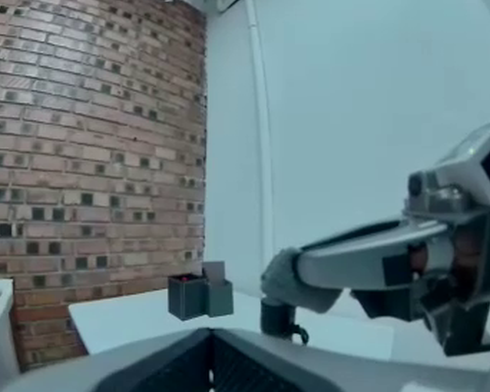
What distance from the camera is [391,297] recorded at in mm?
149

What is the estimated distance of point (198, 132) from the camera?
1.09 meters

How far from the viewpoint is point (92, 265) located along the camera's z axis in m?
0.63

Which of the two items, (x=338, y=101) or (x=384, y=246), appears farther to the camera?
(x=338, y=101)

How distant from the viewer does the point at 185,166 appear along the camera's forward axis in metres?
1.01

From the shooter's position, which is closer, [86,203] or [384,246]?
[384,246]

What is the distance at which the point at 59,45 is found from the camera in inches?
23.08

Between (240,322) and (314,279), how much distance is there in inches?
19.40

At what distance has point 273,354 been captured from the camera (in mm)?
70

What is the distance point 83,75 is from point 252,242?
3.196ft

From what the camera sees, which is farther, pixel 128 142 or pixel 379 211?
pixel 128 142

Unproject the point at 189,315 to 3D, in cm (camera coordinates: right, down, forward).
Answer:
(-14.4, 33.3, 52.8)

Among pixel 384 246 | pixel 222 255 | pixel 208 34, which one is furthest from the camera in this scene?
pixel 208 34

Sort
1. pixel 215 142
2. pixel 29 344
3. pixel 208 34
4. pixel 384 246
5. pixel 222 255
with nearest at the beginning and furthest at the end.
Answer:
1. pixel 384 246
2. pixel 29 344
3. pixel 222 255
4. pixel 215 142
5. pixel 208 34

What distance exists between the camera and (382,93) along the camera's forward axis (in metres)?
0.62

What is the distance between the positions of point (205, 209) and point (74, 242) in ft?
2.05

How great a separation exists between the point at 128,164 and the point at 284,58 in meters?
0.79

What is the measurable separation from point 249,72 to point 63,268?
44.85 inches

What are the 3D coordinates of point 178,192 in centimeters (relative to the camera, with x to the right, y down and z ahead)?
(-30.5, -2.0, 96.4)

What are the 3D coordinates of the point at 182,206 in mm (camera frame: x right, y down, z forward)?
(-288, 47, 974)

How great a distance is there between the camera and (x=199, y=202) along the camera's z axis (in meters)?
1.05

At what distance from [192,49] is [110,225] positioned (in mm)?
1081

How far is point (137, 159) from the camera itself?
824 mm
